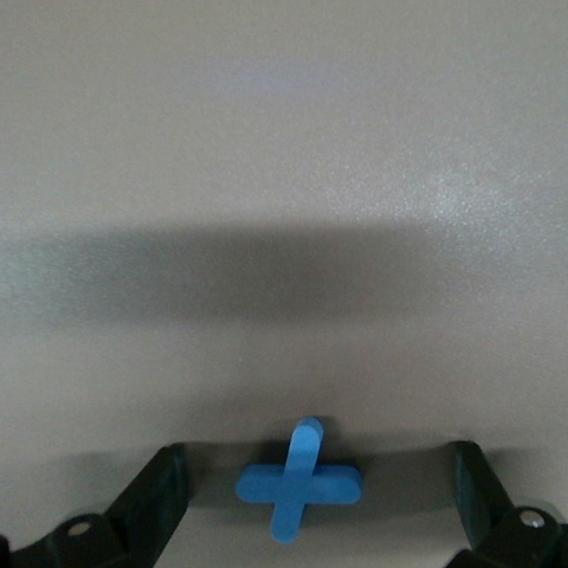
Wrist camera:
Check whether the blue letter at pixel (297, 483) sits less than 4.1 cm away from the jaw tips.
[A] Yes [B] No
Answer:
A
